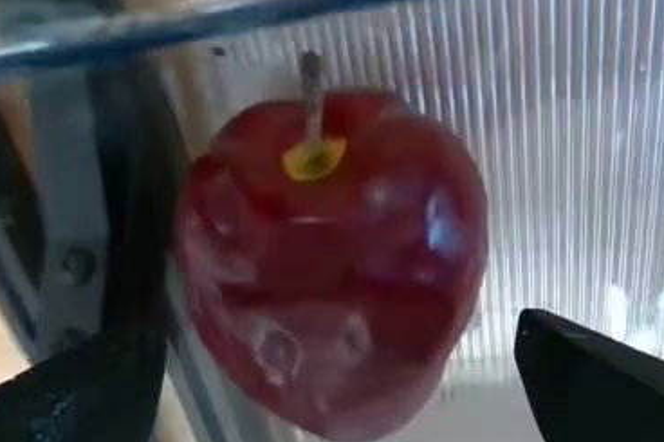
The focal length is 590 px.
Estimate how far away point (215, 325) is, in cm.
12.7
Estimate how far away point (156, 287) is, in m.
0.158
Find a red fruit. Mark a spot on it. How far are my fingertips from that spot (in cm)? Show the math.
Where the fingertips would meet: at (339, 330), depth ≈ 11.0 cm
Red fruit: at (332, 266), depth ≈ 11.4 cm
Ahead = object depth - fingertip depth = 11.4 - 11.0 = 0.4 cm
Right of the fingertips ≈ -0.1 cm
Down from the fingertips ≈ -1.2 cm
Total distance = sqrt(ahead^2 + right^2 + down^2) = sqrt(0.4^2 + (-0.1)^2 + (-1.2)^2) = 1.3 cm
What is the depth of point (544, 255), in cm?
17.0
